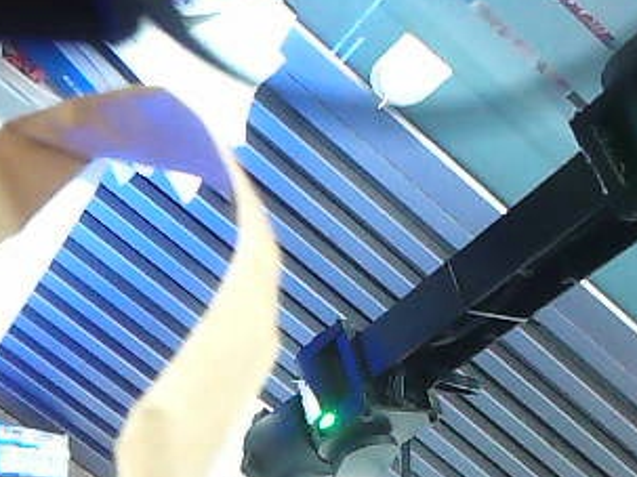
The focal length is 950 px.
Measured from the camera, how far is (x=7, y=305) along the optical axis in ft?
1.995

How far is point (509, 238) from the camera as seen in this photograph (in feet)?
1.573

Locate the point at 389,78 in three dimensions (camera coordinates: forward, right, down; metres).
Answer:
(1.037, 0.077, -0.173)

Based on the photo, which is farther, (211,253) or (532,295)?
(211,253)

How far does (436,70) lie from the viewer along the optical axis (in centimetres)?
102.2

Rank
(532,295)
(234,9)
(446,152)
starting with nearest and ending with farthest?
(532,295) → (234,9) → (446,152)

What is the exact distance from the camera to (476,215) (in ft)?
3.602

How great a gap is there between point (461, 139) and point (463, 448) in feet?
1.579

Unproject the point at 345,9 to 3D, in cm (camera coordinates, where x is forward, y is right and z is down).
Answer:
(100.4, 2.9, -24.2)

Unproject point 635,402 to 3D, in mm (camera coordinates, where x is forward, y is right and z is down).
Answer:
(1225, 389, 201)

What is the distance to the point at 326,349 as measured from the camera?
1.879 ft

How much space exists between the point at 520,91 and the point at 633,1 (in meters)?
0.141

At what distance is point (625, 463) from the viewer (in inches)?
50.68

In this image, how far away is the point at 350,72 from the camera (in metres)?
1.027

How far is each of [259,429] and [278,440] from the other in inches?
0.91

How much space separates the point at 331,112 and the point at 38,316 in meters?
0.564

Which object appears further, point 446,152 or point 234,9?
point 446,152

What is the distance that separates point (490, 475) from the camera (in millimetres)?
1355

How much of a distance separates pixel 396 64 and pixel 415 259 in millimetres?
247

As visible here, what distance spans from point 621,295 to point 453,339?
689mm

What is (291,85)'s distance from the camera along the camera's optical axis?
1.042m

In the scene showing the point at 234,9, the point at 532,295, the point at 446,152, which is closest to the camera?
the point at 532,295
